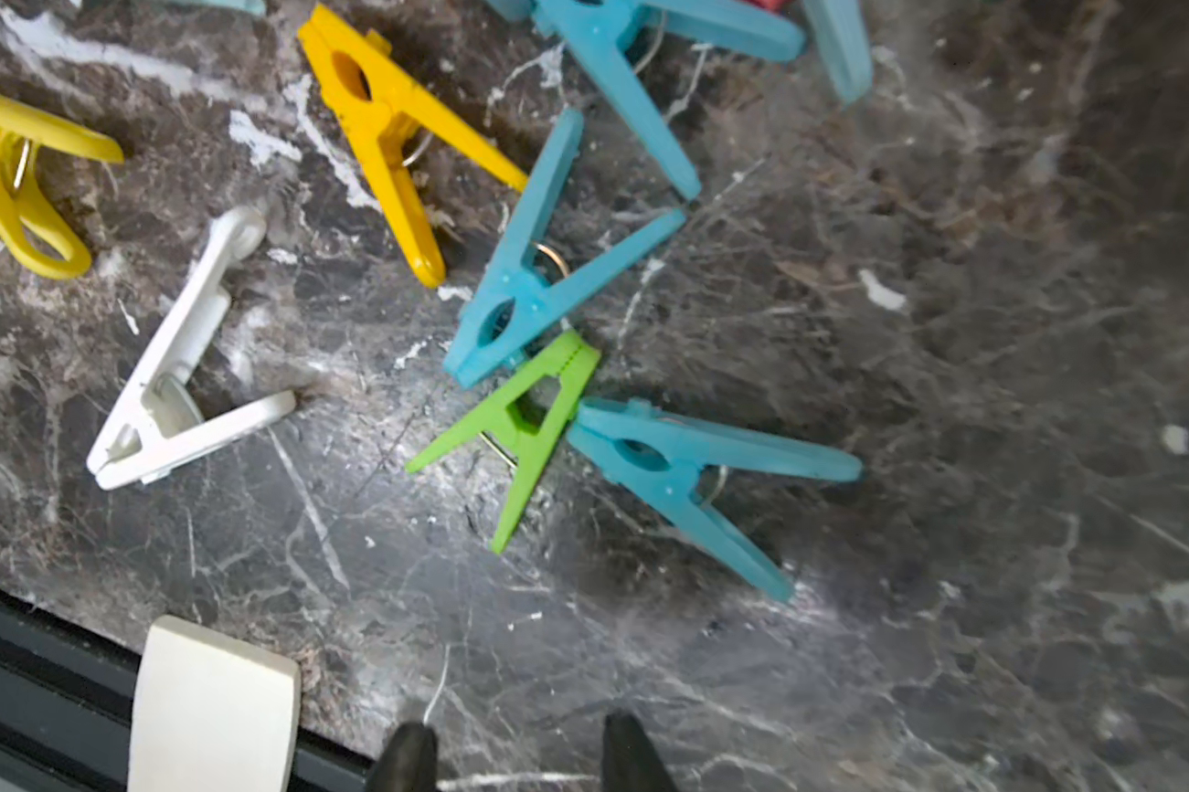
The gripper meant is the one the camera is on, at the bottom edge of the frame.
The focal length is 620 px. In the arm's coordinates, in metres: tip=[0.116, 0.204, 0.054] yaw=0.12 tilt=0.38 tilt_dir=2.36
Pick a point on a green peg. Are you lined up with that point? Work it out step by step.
Green peg: pixel (531, 427)
Spot straight below the gripper: (574, 589)
Offset right in the image ≈ -0.010 m
Offset up in the image ≈ 0.037 m
Image right, in the arm's axes = (cos(yaw), sin(yaw)) = (cos(0.12), sin(0.12)) = (0.993, 0.120)
Image up, in the arm's axes = (-sin(yaw), cos(yaw)) = (-0.120, 0.993)
Move = offset right × image right + offset up × image up = -0.010 × (0.993, 0.120) + 0.037 × (-0.120, 0.993) = (-0.014, 0.036) m
New position = tip + move = (0.116, 0.204) + (-0.014, 0.036) = (0.102, 0.240) m
Distance to move = √((-0.014)² + 0.036²) = 0.039 m
Lined up (within 0.02 m)? 0.039 ≥ 0.02, so no
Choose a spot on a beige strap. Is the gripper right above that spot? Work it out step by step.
Beige strap: pixel (211, 768)
Spot straight below the gripper: (574, 589)
Offset right in the image ≈ -0.102 m
Offset up in the image ≈ -0.060 m
Image right, in the arm's axes = (cos(yaw), sin(yaw)) = (cos(0.12), sin(0.12)) = (0.993, 0.120)
Image up, in the arm's axes = (-sin(yaw), cos(yaw)) = (-0.120, 0.993)
Move = offset right × image right + offset up × image up = -0.102 × (0.993, 0.120) + (-0.060) × (-0.120, 0.993) = (-0.094, -0.072) m
New position = tip + move = (0.116, 0.204) + (-0.094, -0.072) = (0.022, 0.132) m
Distance to move = √((-0.094)² + (-0.072)²) = 0.118 m
Lined up (within 0.02 m)? 0.118 ≥ 0.02, so no
